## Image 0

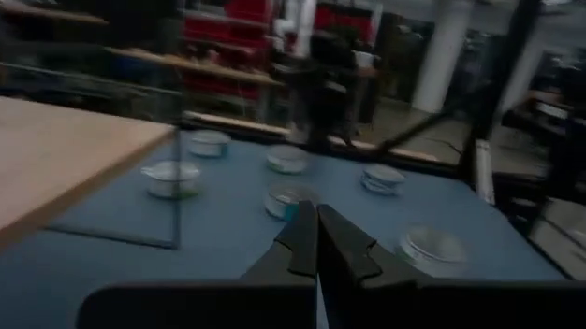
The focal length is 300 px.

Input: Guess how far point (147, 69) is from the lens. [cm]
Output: 347.6
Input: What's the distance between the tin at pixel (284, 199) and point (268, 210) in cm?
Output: 3.8
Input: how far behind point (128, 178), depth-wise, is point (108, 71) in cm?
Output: 304.7
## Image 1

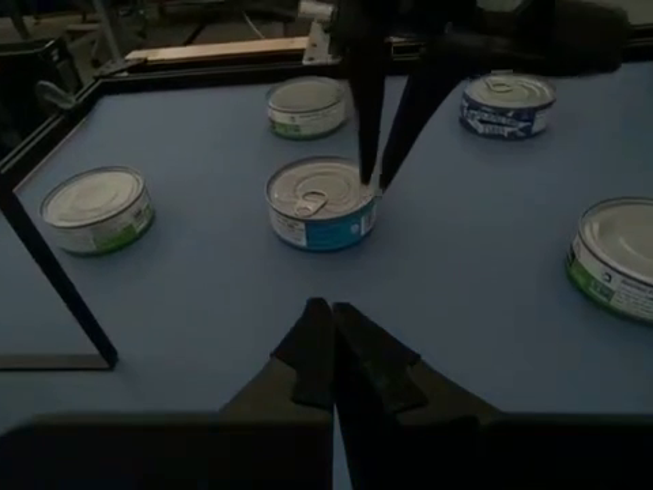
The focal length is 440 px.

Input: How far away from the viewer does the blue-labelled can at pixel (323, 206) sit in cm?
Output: 31.8
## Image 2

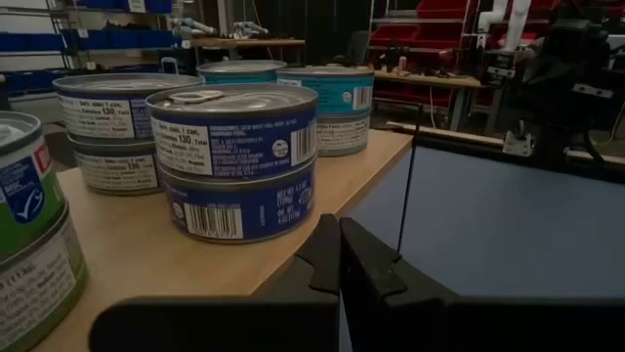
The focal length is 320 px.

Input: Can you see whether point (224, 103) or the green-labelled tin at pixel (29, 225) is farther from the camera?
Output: point (224, 103)
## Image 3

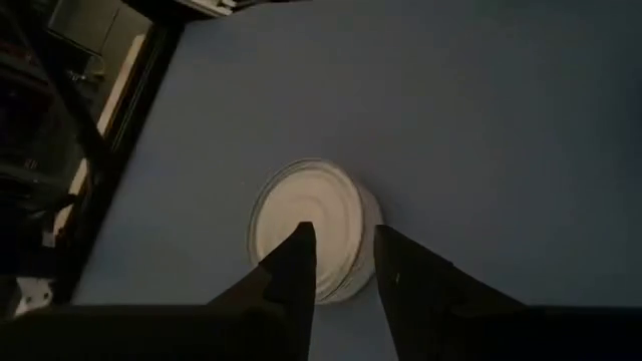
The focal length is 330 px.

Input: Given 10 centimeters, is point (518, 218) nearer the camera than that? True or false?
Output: False.
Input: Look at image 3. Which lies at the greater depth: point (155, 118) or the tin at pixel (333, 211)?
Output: point (155, 118)
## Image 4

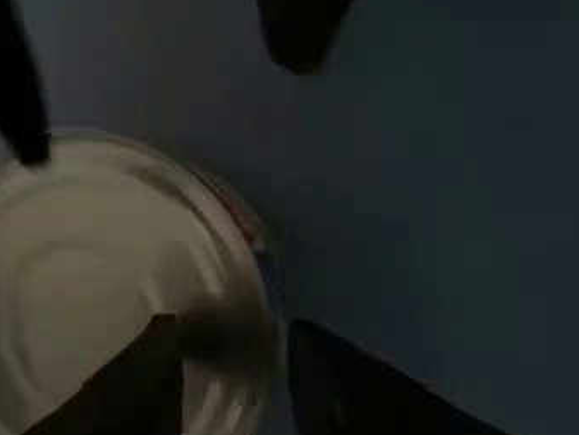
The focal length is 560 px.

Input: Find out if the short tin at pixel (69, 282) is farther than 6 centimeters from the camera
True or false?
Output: True.
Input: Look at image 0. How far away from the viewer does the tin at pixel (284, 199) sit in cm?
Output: 43.9
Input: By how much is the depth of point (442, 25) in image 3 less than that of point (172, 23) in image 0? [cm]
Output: 334.9
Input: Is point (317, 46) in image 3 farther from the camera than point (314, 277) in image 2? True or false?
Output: True.
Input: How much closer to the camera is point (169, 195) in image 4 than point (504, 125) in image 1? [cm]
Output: 31.0
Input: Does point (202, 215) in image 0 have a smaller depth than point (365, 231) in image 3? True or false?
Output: False.
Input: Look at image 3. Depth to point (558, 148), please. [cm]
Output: 15.4
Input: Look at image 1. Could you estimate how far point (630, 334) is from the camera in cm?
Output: 26.2
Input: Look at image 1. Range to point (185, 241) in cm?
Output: 34.8
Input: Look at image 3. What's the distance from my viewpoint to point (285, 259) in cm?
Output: 7.6
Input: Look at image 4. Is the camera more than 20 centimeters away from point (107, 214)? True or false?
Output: False.
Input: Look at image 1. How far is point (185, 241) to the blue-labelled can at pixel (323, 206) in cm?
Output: 11.7
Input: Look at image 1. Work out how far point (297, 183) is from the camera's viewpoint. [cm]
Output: 34.1
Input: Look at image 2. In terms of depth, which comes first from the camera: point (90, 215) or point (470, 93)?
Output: point (90, 215)
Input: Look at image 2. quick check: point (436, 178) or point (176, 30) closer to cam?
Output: point (436, 178)
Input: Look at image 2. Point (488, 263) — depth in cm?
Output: 36.9
